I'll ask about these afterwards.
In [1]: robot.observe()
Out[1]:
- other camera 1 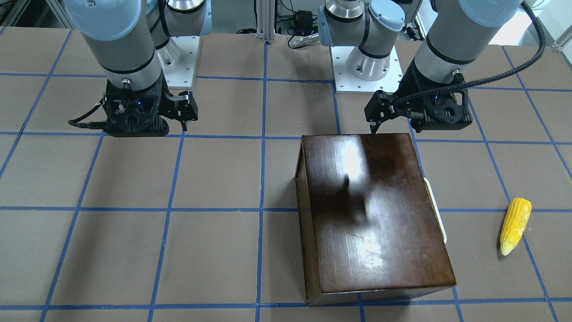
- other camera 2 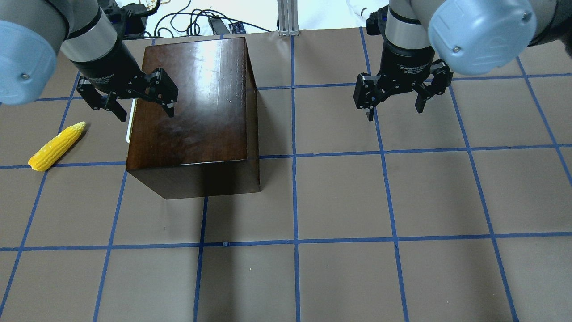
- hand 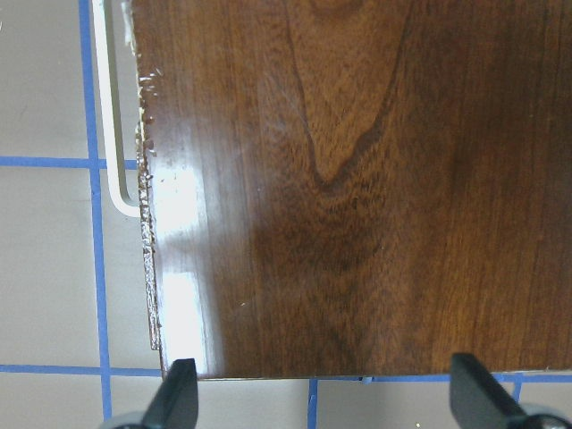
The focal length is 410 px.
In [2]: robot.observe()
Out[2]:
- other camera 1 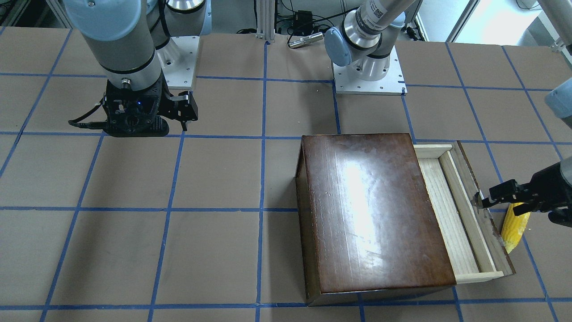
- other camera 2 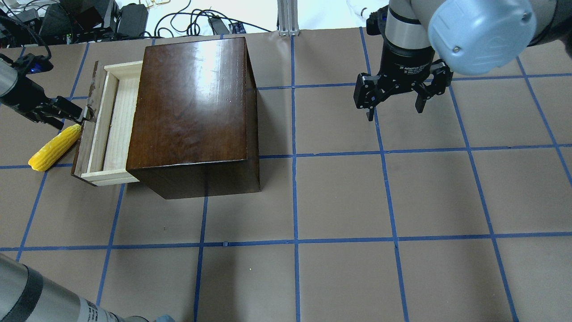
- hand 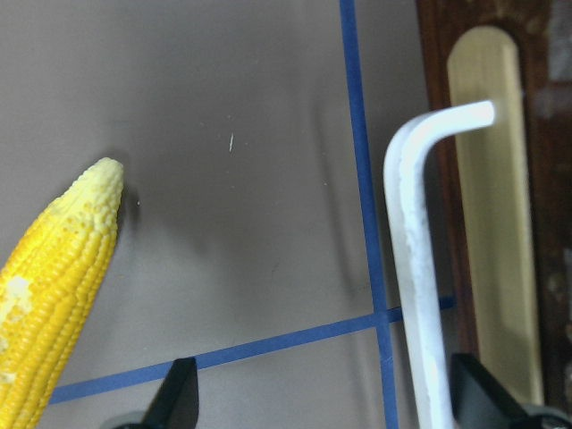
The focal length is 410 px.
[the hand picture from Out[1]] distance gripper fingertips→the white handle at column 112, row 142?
Looks like 20.5 centimeters.

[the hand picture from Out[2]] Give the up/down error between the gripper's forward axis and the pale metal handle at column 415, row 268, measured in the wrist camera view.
Go 4.6 centimeters up.

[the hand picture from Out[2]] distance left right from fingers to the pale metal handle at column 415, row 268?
2.6 centimeters right.

